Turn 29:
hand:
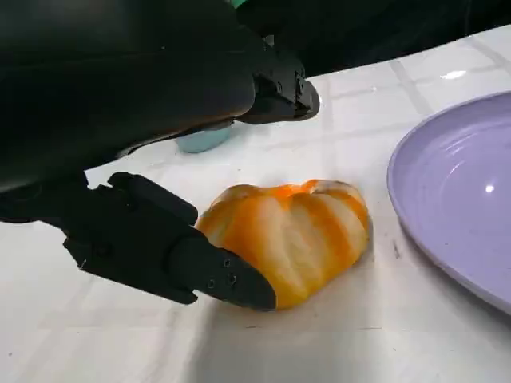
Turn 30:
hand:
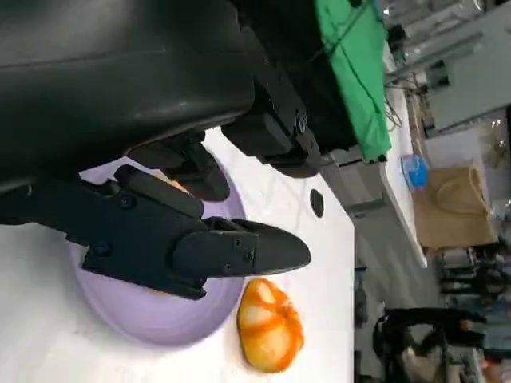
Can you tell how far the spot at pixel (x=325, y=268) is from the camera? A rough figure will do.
The z-distance from the camera to the spot at pixel (x=325, y=268) is 59 cm.

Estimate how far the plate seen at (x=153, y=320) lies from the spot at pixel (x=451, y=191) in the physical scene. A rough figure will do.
The distance separating the spot at pixel (x=451, y=191) and the plate seen at (x=153, y=320) is roughly 122 cm.

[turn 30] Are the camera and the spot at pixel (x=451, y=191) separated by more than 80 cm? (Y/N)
Y

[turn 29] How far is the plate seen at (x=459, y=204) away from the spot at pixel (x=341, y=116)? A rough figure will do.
Between the plate seen at (x=459, y=204) and the spot at pixel (x=341, y=116), the distance is 17 cm.

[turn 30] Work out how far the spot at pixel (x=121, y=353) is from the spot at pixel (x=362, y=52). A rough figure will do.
Measured in 3D, the distance from the spot at pixel (x=121, y=353) to the spot at pixel (x=362, y=52) is 87 cm.

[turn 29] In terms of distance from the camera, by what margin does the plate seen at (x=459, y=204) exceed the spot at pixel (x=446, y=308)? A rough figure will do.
The range offset of the plate seen at (x=459, y=204) beyond the spot at pixel (x=446, y=308) is 4 cm.

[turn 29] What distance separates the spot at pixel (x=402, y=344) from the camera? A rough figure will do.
The camera sees the spot at pixel (x=402, y=344) at a depth of 14 cm.

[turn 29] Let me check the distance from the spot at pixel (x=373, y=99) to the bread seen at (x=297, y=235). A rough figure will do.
The distance from the spot at pixel (x=373, y=99) to the bread seen at (x=297, y=235) is 24 cm.

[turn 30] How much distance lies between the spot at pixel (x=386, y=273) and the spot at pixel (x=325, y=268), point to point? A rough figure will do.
The real-world distance between the spot at pixel (x=386, y=273) and the spot at pixel (x=325, y=268) is approximately 254 cm.

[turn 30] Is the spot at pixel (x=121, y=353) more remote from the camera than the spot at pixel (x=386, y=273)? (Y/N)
N

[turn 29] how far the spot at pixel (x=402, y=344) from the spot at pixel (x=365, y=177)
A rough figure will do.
As the crow flies, the spot at pixel (x=402, y=344) to the spot at pixel (x=365, y=177) is 13 cm.

